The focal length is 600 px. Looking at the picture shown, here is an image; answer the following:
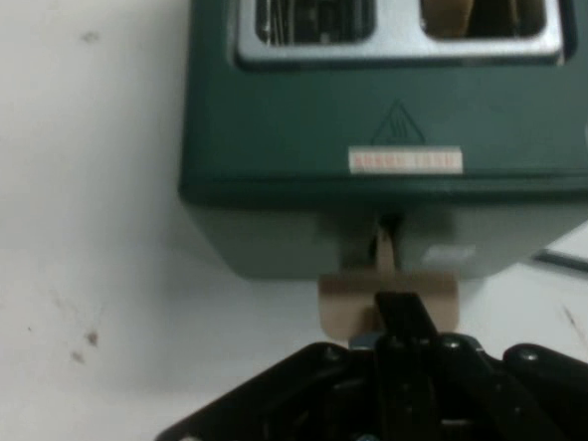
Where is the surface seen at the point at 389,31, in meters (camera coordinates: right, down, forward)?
(0.026, -0.051, 0.164)

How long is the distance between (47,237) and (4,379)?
0.08 meters

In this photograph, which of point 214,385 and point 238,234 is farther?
point 214,385

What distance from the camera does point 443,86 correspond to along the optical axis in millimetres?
160

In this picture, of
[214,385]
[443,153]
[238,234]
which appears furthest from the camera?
[214,385]

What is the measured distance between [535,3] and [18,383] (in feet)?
0.97

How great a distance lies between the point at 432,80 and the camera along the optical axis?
0.16 meters

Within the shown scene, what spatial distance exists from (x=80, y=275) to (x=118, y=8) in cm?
15.9

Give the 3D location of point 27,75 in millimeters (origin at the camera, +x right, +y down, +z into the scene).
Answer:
(-155, -85, 354)

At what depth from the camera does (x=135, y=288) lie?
323 millimetres

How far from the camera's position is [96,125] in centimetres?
34.5

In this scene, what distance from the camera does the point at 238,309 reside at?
31.6 cm

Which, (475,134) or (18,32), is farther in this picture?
(18,32)

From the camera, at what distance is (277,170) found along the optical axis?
159 mm

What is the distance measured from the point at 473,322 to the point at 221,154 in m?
0.19

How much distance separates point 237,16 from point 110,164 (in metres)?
0.19

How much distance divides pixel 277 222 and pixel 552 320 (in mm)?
183

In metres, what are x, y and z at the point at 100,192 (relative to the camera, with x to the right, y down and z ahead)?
(-0.107, -0.016, 0.337)

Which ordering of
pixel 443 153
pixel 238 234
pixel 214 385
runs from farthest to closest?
pixel 214 385 → pixel 238 234 → pixel 443 153

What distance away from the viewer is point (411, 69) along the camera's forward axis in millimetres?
162

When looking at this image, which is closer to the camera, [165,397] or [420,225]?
[420,225]

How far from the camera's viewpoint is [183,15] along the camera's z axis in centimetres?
35.7

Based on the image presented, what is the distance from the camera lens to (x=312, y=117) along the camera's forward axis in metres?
0.16
